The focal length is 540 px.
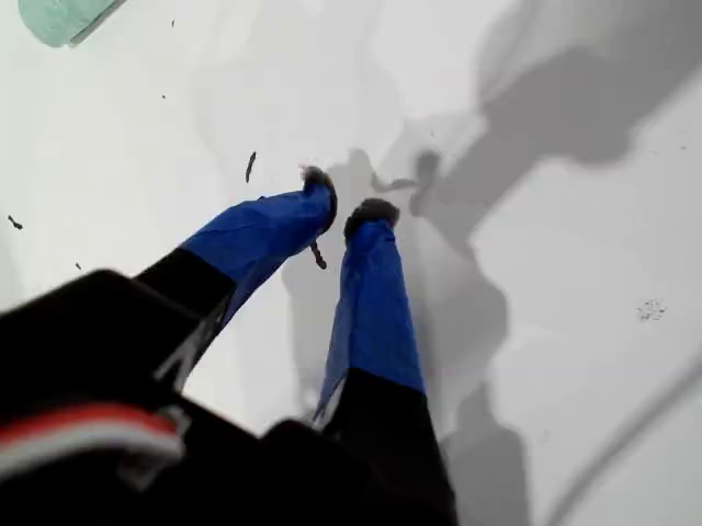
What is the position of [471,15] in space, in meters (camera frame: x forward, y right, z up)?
(0.155, 0.035, 0.071)

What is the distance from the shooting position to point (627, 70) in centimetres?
14.1

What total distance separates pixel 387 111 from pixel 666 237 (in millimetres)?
89

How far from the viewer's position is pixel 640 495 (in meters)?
0.17

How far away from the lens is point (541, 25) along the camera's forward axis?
0.15m

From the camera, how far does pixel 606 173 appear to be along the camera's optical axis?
0.15 m

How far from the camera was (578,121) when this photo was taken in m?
0.15

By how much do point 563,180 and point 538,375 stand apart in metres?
0.06

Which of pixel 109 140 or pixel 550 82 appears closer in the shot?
pixel 550 82

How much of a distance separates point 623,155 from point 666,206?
0.70 inches

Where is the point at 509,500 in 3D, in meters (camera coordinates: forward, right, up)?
(0.187, 0.056, -0.082)

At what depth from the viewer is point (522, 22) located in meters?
0.15

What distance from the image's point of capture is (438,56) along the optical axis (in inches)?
6.39

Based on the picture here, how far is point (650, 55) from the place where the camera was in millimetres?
138

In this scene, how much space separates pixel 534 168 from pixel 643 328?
0.06 meters

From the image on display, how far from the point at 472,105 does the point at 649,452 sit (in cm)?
11.6

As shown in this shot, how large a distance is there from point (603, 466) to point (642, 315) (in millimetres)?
51

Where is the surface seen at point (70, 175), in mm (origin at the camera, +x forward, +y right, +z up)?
(269, -137, 43)

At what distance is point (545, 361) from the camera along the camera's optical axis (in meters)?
0.17
